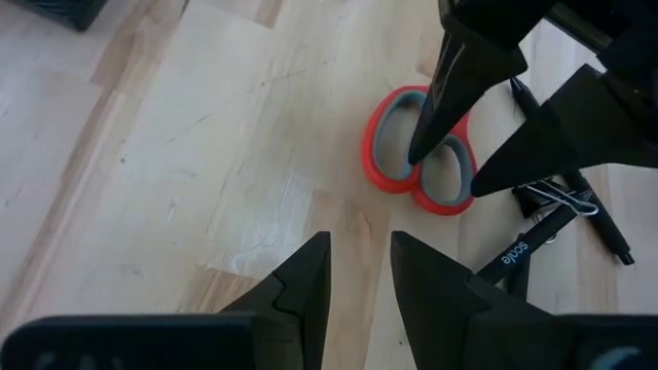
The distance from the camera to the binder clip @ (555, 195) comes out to twenty centimetres.
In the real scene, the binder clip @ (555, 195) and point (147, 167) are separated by twenty-two centimetres, point to point.
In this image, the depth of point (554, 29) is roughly twenty-six centimetres.
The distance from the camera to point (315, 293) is seven centimetres.
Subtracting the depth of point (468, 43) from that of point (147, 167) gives three centimetres.
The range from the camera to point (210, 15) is seventeen centimetres.
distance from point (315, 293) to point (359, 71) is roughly fifteen centimetres
